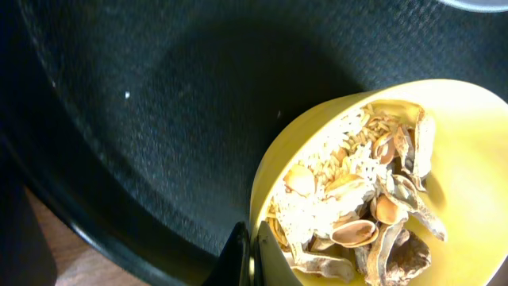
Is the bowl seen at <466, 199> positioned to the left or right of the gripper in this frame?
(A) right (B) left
(A) right
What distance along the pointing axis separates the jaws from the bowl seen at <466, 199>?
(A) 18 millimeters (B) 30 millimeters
(B) 30 millimeters
